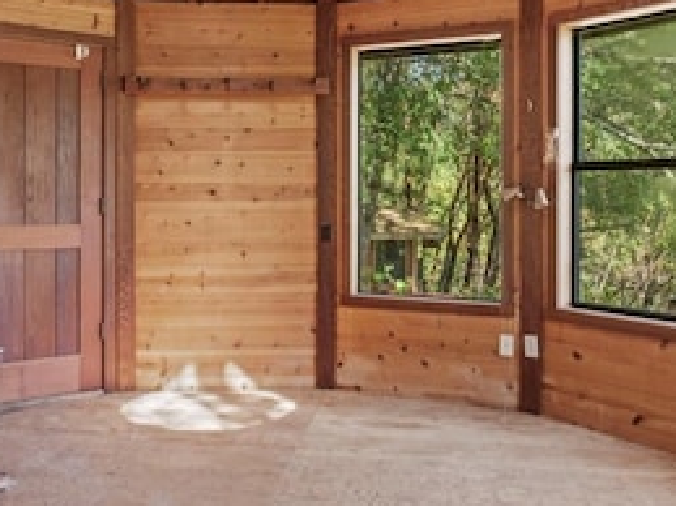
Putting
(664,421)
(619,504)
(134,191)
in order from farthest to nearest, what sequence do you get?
(134,191) → (664,421) → (619,504)

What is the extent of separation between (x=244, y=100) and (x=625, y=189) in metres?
2.14

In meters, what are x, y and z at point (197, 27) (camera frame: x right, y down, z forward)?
(-0.84, -1.34, 4.71)

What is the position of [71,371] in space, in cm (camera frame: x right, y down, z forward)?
(-151, 67, 455)

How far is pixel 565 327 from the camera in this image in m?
4.33

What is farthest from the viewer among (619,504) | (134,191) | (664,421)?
(134,191)

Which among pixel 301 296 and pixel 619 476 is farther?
pixel 301 296

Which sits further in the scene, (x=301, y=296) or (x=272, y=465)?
(x=301, y=296)

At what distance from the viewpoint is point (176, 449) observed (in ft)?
12.3

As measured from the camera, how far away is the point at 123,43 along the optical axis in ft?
15.1

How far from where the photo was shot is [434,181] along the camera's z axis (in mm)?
4814

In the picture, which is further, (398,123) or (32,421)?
(398,123)

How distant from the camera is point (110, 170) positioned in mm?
4590

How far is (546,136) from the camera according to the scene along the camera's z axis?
430 cm

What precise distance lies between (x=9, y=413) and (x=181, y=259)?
4.16 ft

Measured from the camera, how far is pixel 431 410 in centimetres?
451

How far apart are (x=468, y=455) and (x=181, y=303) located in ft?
6.28

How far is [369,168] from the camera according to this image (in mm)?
4901

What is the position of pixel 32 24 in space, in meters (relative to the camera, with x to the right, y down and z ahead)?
(-1.68, -1.26, 4.31)

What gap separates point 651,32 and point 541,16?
55cm

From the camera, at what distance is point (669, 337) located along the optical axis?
388 centimetres

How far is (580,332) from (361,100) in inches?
71.2

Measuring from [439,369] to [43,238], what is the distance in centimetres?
234
